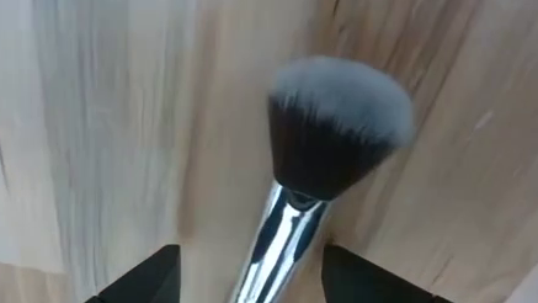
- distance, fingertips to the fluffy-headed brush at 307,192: 3 centimeters
